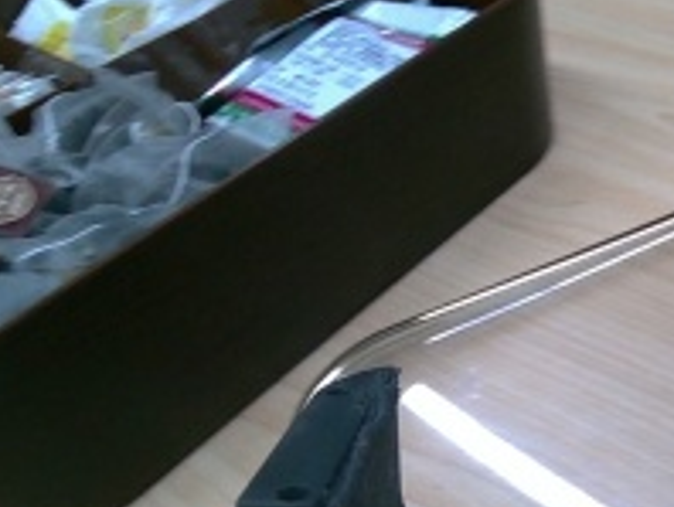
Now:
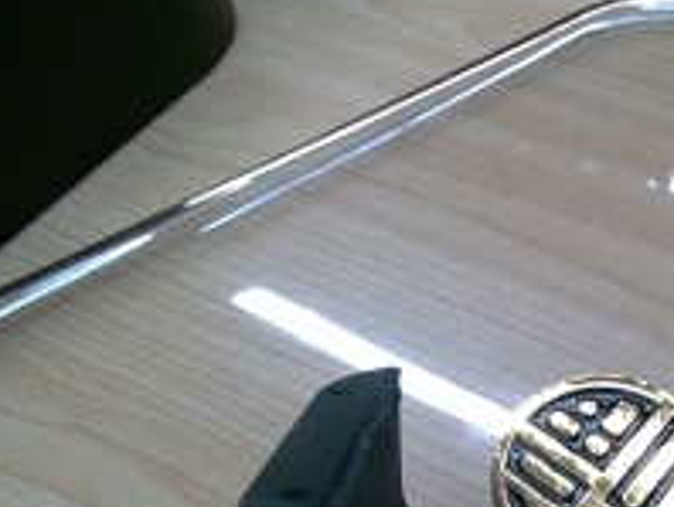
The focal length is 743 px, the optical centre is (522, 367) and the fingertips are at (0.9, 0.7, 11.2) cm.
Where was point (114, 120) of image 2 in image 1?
[468, 197]
